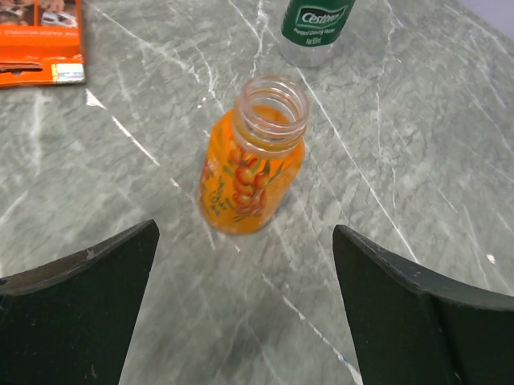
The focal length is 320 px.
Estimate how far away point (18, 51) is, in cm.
25.1
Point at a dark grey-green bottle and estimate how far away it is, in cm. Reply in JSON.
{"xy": [313, 23], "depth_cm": 29.8}
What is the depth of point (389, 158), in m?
0.318
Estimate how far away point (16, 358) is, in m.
0.066
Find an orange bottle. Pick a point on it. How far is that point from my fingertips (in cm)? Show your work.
Where the fingertips would meet: pixel (243, 231), depth ≈ 14.9 cm
Orange bottle: pixel (254, 156), depth ≈ 16.6 cm
Ahead = object depth − fingertip depth = 16.6 − 14.9 = 1.7 cm
Right of the fingertips ≈ 0.5 cm
Down from the fingertips ≈ -3.8 cm
Straight-line distance = √(ahead² + right² + down²) = √(1.7² + 0.5² + (-3.8)²) = 4.2 cm
